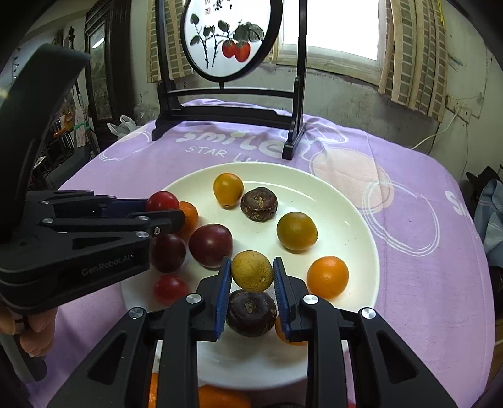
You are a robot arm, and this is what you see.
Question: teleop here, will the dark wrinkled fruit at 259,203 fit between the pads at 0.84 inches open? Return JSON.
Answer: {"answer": false}

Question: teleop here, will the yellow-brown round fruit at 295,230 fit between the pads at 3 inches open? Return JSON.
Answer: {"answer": true}

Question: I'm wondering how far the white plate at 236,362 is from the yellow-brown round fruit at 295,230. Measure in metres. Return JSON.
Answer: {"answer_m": 0.130}

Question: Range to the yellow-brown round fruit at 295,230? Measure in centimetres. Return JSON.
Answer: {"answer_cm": 18.1}

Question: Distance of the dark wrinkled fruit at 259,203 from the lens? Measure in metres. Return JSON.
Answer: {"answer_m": 0.220}

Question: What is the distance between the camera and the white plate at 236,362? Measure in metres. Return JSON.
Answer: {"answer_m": 0.118}

